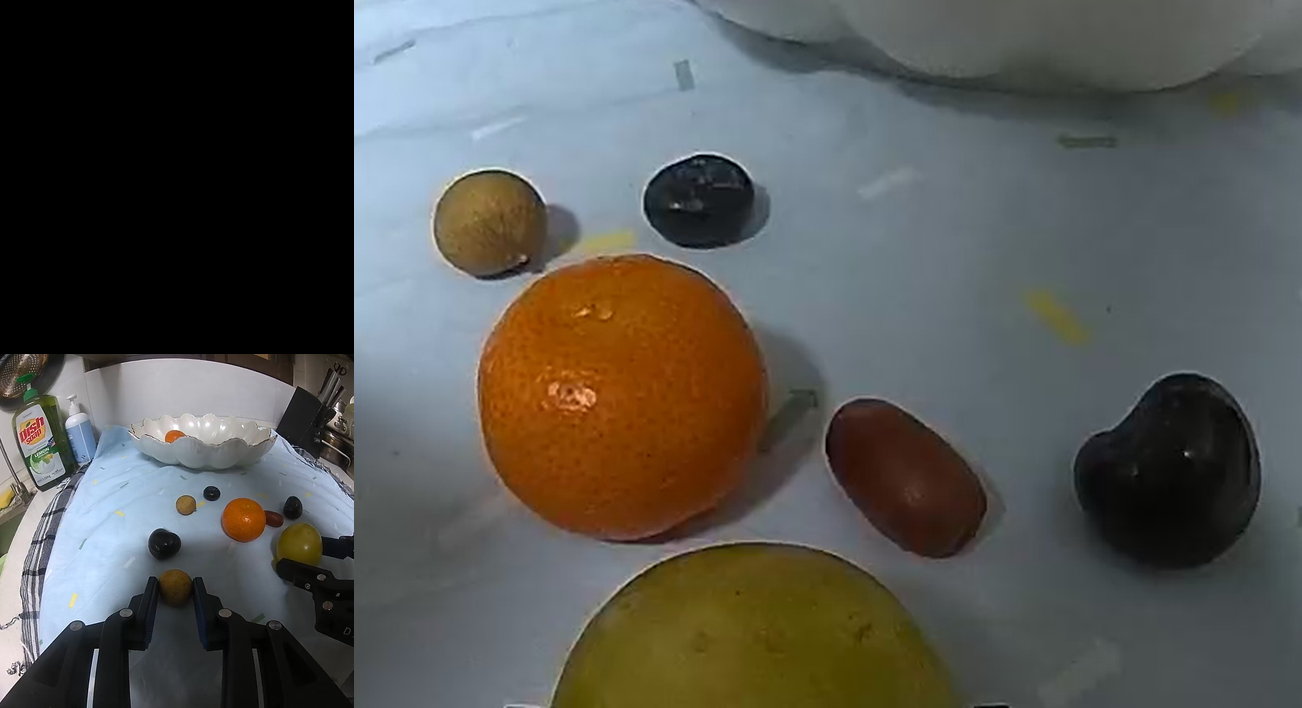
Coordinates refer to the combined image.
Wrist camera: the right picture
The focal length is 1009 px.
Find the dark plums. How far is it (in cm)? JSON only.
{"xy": [1170, 468], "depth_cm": 13.8}
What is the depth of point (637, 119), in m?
0.24
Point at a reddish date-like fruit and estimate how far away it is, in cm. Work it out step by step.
Location: (906, 476)
Edges: (836, 410), (970, 544)
Size in the image = √((970 − 836)² + (544 − 410)²) = 190 px
Real size ≈ 3.0 cm
Depth = focal length × real size / size in the image = 1009 × 3.0 / 190 = 15.9 cm
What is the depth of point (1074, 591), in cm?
14.6
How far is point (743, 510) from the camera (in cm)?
16.0
